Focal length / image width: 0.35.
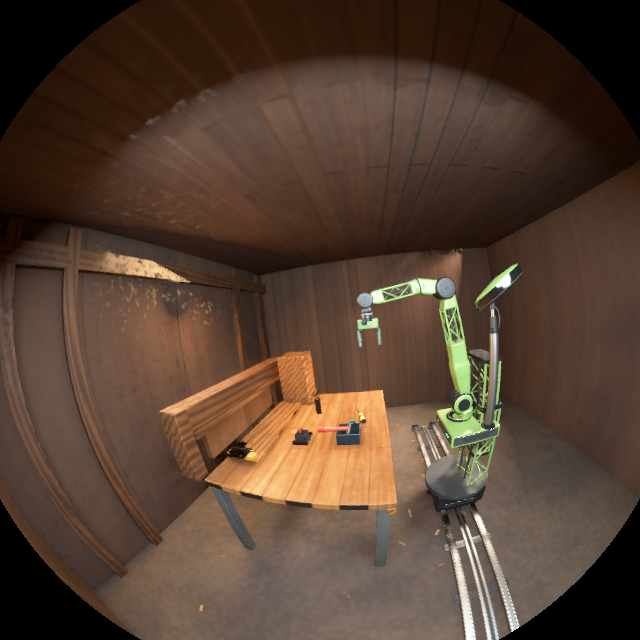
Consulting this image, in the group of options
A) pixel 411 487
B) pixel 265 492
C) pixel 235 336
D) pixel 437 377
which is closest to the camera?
pixel 265 492

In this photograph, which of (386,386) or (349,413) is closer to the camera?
(349,413)

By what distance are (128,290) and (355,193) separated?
1701mm

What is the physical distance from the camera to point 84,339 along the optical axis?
2.541ft

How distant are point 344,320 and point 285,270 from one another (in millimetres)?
1170

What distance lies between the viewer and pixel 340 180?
1074 millimetres

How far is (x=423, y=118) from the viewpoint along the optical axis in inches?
21.87

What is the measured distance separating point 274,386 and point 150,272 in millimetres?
2592

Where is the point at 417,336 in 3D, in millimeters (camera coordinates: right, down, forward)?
(1385, 234, 2927)

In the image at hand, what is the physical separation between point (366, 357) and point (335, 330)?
59.4 centimetres

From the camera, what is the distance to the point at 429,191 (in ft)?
3.894

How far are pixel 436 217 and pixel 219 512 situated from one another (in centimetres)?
315.0

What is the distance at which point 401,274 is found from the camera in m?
2.935

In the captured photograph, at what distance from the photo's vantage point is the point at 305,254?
8.414 ft

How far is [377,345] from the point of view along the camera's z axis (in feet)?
10.015

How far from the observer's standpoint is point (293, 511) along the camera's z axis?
1276mm

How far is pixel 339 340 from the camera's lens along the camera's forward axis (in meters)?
3.163

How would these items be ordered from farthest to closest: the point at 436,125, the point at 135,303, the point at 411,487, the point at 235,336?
the point at 235,336 > the point at 411,487 > the point at 135,303 > the point at 436,125

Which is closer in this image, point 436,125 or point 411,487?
point 436,125

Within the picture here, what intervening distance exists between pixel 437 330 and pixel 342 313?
4.633ft

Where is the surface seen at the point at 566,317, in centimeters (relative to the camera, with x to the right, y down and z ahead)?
(237.7, -2.4, 116.3)

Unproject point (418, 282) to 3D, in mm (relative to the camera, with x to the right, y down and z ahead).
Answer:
(534, -203, 1106)

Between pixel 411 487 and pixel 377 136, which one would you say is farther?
pixel 411 487
